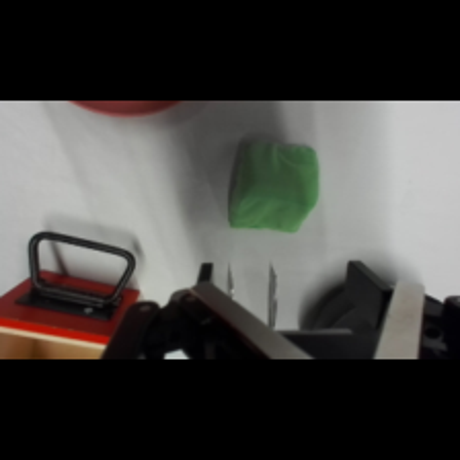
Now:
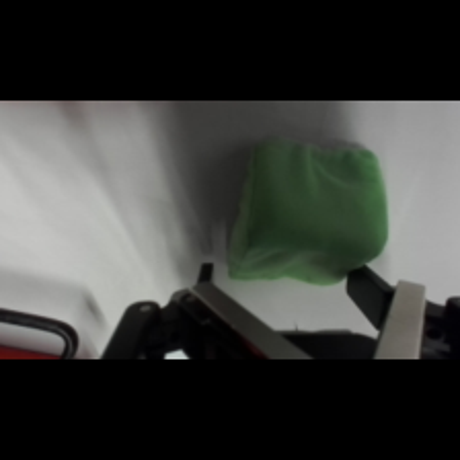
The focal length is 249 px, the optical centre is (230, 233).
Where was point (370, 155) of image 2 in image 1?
[311, 150]
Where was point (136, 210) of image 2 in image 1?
[172, 182]
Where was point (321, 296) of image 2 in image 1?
[287, 241]
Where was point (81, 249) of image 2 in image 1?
[134, 207]
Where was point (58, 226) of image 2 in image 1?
[121, 192]
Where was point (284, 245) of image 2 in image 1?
[262, 196]
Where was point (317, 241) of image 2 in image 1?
[280, 194]
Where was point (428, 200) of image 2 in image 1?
[347, 178]
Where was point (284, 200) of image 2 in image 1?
[262, 172]
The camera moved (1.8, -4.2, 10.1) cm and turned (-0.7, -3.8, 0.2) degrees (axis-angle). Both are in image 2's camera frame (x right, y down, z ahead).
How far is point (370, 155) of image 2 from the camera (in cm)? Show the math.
Match in image 1: (311, 150)
Lens distortion: small
Corrected for the turn = (311, 150) rotated by (0.7, 3.8, -0.2) degrees = (330, 144)
Disparity in x = 330 - 370 = -40 px
Pixels from centre = 330 - 230 = 100 px
Depth = (focal length * move right - pixels from centre * move ahead) / disparity = (249 * 1.8 - 100 * 10.1) / (-40) = (448.2 - 1010) / (-40) = -561.8 / (-40) = 14.0 cm
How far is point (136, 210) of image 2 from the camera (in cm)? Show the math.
Match in image 1: (172, 182)
Lens distortion: small
Corrected for the turn = (172, 182) rotated by (0.7, 3.8, -0.2) degrees = (189, 180)
Disparity in x = 189 - 136 = 53 px
Pixels from centre = 189 - 230 = -41 px
Depth = (focal length * move right - pixels from centre * move ahead) / disparity = (249 * 1.8 - (-41) * 10.1) / 53 = (448.2 - (-414.1)) / 53 = 862.3 / 53 = 16.3 cm
